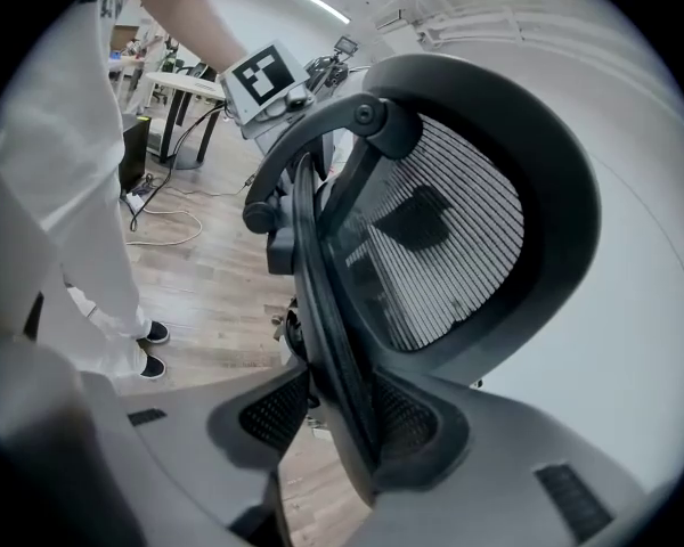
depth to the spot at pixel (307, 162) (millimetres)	246
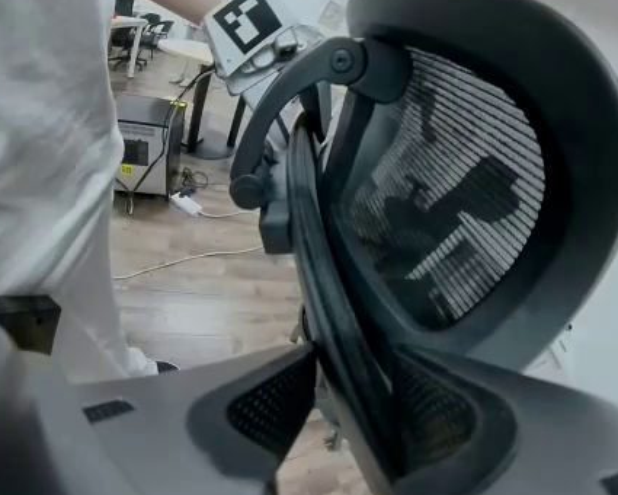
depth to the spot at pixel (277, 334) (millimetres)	1058
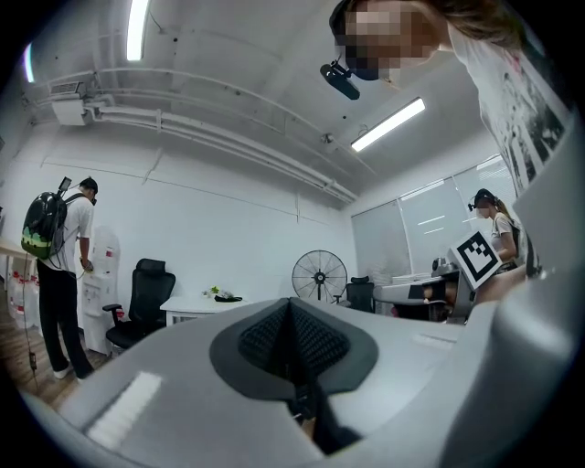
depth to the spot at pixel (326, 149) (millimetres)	3062
